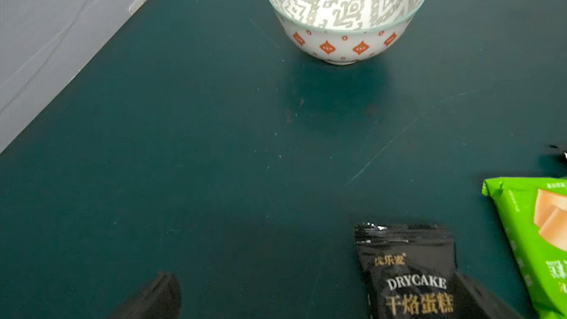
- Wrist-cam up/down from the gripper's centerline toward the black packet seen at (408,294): down
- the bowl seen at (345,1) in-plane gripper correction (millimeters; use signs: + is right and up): [+29, +72]
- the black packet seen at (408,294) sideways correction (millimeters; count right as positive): +42
